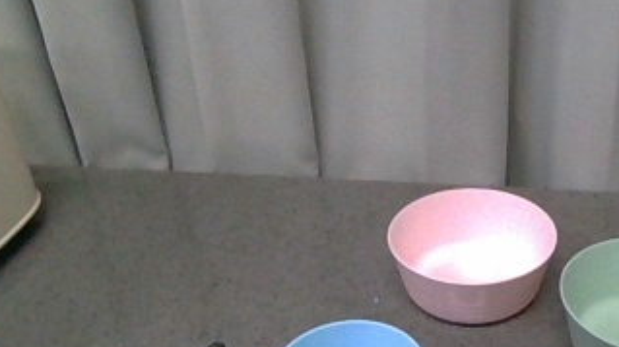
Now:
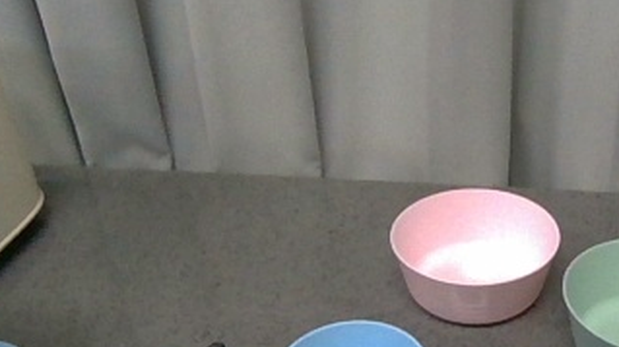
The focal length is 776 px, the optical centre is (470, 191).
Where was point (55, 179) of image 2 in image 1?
[52, 179]
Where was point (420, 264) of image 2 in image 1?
[417, 264]
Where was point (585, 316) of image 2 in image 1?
[582, 316]
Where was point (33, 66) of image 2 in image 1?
[31, 67]
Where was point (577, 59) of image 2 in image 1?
[574, 58]
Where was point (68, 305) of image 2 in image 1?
[66, 305]
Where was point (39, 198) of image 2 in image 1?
[36, 199]
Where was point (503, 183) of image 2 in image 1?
[501, 182]
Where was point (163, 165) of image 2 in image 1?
[161, 166]
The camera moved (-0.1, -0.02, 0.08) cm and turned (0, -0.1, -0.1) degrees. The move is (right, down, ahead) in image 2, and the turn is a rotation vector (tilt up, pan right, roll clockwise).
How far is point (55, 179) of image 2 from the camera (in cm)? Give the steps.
Same point in image 1: (52, 179)
Lens distortion: small
With the camera's turn undone = (52, 179) rotated by (0, 0.1, 0.1) degrees = (54, 178)
Shift in x = 54 - 55 = -1 px, too small to triangulate
Estimated depth ≈ 70.4 cm
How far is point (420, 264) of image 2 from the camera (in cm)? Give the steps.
Same point in image 1: (417, 264)
Lens distortion: small
With the camera's turn undone = (417, 264) rotated by (0, 0.1, 0.1) degrees = (418, 264)
Shift in x = 418 - 420 = -2 px, too small to triangulate
Estimated depth ≈ 57.7 cm
